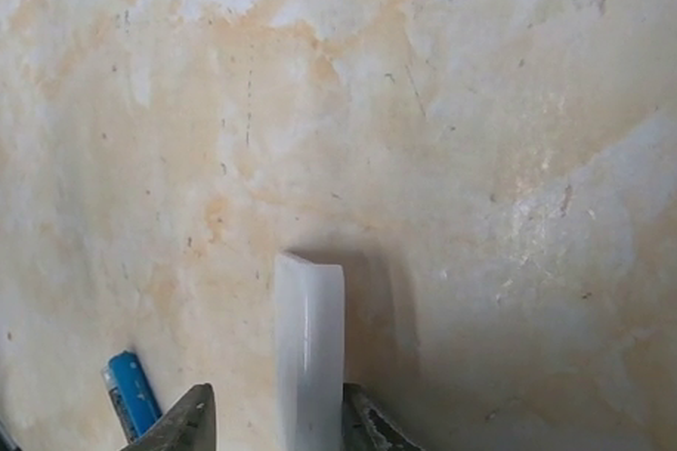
Please report the distance between the lens and the blue battery @ x=127, y=386. Measure in millimeters. Just the number. -> 242
aligned with the blue battery @ x=127, y=386 within 41 mm? -> no
